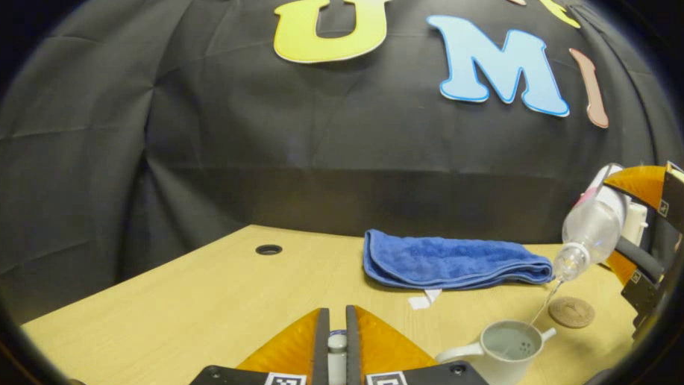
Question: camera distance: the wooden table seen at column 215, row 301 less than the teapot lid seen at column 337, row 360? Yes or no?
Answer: No

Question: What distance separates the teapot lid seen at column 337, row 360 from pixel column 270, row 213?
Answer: It comes to 23.7 in.

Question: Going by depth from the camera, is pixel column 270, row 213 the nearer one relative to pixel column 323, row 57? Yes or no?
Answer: No

